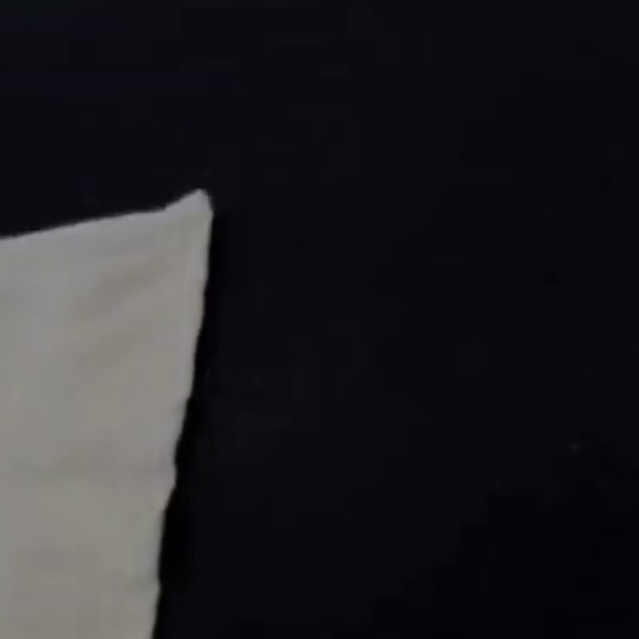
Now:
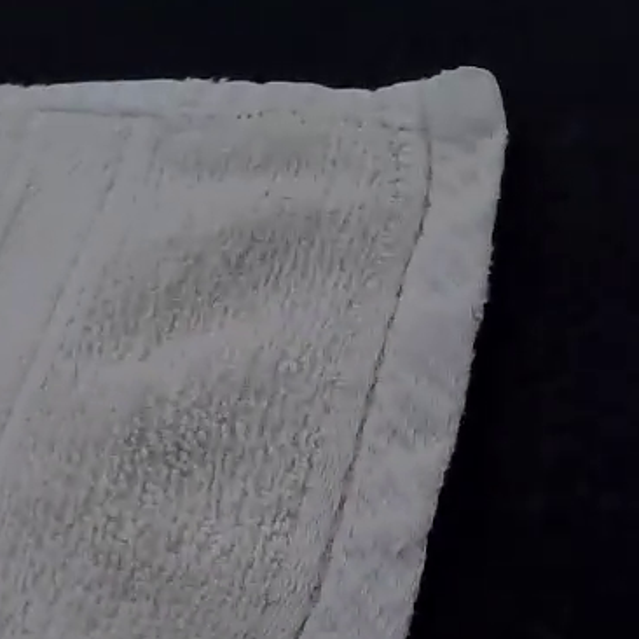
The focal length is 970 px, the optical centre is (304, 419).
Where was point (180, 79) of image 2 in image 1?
[86, 219]
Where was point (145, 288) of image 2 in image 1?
[85, 308]
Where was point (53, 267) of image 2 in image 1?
[45, 310]
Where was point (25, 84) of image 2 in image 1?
[13, 234]
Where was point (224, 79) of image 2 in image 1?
[105, 216]
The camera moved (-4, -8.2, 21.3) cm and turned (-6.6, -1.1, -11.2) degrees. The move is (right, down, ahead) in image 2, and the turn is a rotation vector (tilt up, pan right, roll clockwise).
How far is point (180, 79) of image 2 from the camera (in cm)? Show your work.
Match in image 1: (86, 219)
Lens distortion: too large to triangulate
Depth by eye: about 18.7 cm
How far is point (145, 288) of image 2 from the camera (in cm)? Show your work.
Match in image 1: (85, 308)
Lens distortion: too large to triangulate
Depth by eye: about 16.0 cm
